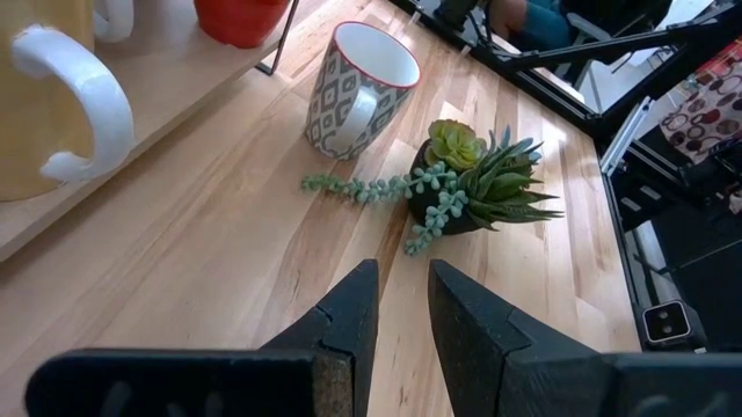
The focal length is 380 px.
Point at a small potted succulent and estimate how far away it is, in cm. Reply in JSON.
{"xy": [467, 181], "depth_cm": 32.0}
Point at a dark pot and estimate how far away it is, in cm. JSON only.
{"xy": [462, 225], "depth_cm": 33.5}
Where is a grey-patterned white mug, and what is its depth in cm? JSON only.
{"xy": [364, 102], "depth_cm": 29.2}
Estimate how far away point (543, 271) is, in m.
0.43
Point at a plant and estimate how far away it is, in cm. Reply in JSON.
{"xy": [457, 148], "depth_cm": 34.3}
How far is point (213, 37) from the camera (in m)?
0.32
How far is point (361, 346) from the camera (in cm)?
6.2
